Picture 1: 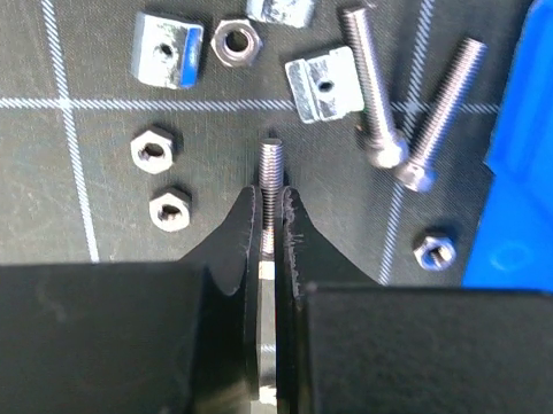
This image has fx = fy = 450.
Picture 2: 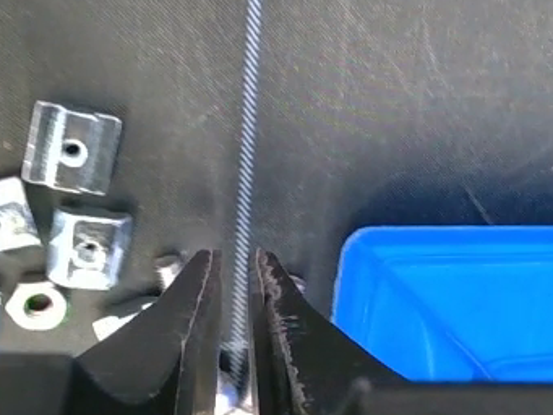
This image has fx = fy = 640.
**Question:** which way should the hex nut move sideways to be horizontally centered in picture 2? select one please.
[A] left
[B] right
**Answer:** B

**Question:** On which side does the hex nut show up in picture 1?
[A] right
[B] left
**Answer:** B

